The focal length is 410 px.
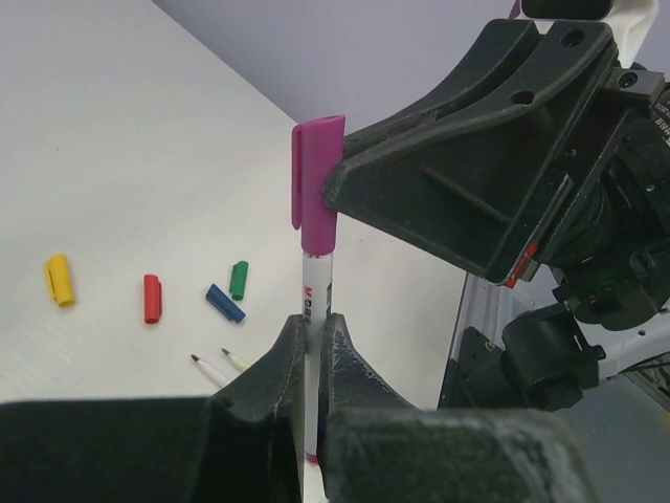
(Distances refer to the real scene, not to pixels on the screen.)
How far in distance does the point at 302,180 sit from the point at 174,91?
1.606 feet

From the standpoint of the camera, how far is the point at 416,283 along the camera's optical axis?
1.828 feet

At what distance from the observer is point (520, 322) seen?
409 mm

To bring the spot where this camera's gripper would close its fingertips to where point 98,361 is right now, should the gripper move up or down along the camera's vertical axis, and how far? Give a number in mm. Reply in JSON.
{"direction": "down", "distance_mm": 50}

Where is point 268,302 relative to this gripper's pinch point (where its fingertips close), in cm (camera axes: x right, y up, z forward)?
(-6.2, -2.2, 25.3)

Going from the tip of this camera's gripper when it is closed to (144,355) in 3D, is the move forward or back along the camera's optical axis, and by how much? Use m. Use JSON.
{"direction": "forward", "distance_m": 0.158}

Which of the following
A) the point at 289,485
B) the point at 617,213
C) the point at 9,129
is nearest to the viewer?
the point at 289,485

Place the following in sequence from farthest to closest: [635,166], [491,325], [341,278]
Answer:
[491,325]
[341,278]
[635,166]

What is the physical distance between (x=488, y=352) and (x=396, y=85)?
0.405m

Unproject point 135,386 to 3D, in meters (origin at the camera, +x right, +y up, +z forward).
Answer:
(-0.147, -0.094, 0.290)

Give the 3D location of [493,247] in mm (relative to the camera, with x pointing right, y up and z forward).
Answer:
(60, 3, 159)

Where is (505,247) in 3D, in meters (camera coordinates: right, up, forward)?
(0.064, 0.003, 0.159)

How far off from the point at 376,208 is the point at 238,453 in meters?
0.091

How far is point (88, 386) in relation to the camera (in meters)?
0.274

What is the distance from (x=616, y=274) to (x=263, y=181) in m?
0.389

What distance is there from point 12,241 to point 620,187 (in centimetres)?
40.9

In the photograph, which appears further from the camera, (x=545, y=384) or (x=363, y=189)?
(x=545, y=384)

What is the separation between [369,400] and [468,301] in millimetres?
551

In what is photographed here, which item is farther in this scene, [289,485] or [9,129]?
[9,129]

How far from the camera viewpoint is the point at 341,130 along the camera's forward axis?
115 mm

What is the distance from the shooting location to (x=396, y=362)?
44.7 cm

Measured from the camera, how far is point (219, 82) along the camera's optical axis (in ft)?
1.951

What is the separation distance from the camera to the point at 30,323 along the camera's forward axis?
0.277 meters

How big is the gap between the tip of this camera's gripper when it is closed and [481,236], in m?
0.071

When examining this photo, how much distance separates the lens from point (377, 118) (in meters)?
0.644

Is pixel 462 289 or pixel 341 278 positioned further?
pixel 462 289

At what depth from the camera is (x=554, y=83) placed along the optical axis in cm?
14.0
